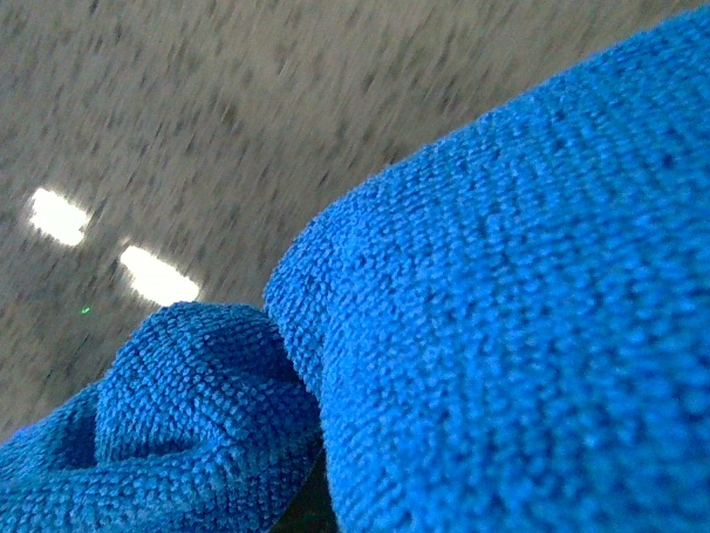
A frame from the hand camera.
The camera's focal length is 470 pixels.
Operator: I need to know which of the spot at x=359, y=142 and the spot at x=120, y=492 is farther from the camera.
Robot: The spot at x=359, y=142, I'd say.
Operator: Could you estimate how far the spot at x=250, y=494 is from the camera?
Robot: Around 6.9 centimetres.
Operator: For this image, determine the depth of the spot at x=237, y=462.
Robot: The depth is 6.6 centimetres.
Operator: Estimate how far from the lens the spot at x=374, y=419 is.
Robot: The spot at x=374, y=419 sits about 6.0 centimetres away.
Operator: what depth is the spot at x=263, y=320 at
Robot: Its depth is about 8.0 centimetres.
